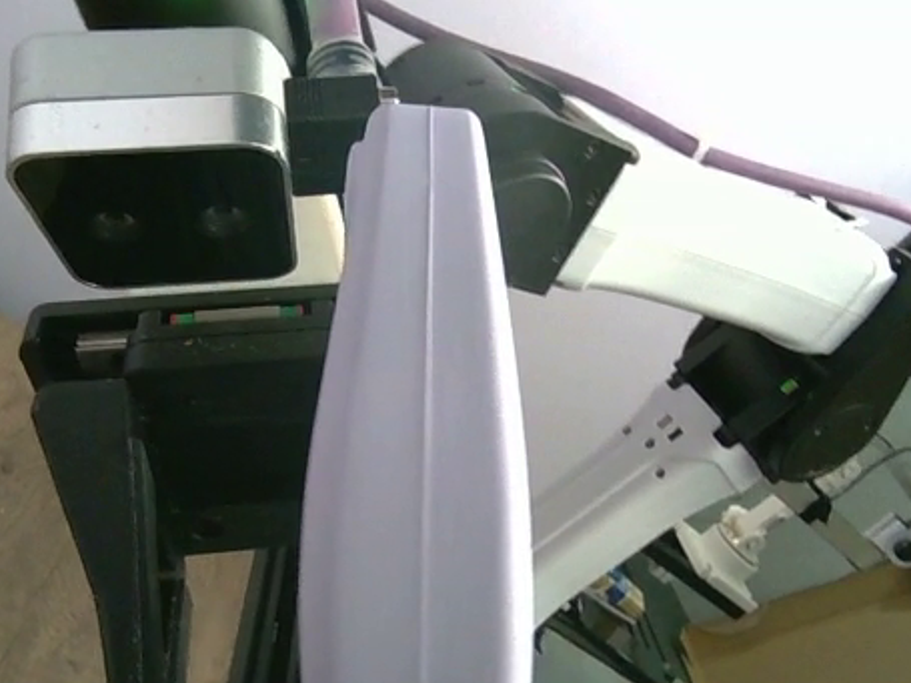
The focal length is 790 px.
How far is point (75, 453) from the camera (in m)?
0.155
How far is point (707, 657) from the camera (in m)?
3.500
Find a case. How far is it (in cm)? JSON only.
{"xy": [421, 545], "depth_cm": 5.7}
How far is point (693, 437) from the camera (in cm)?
42.2
